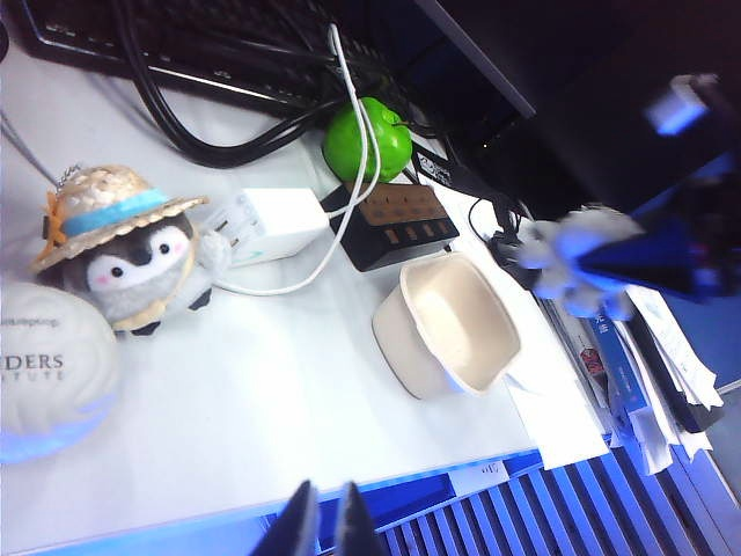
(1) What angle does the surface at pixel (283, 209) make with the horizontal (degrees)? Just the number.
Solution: 3
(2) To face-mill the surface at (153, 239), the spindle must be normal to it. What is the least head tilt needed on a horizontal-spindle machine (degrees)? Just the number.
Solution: 55
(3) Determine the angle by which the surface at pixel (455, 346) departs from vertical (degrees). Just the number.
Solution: 88
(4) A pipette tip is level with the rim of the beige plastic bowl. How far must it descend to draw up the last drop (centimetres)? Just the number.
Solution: 4.8
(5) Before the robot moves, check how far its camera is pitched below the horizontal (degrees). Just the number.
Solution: 29
